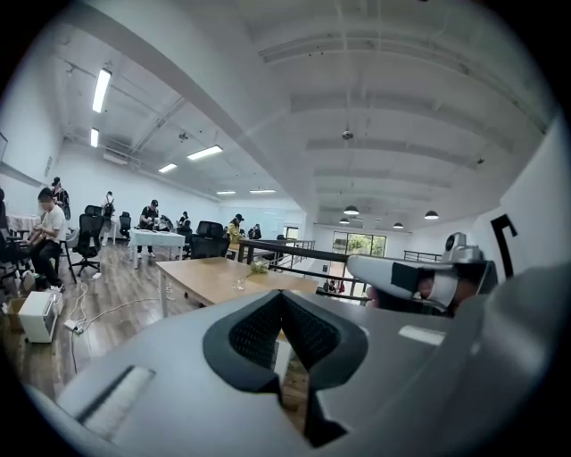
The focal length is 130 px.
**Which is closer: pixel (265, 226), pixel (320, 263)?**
Pixel (265, 226).

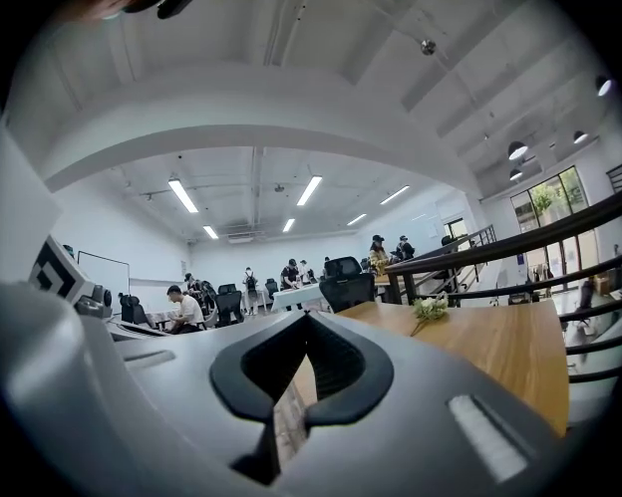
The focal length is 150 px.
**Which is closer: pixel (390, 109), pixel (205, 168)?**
Pixel (390, 109).

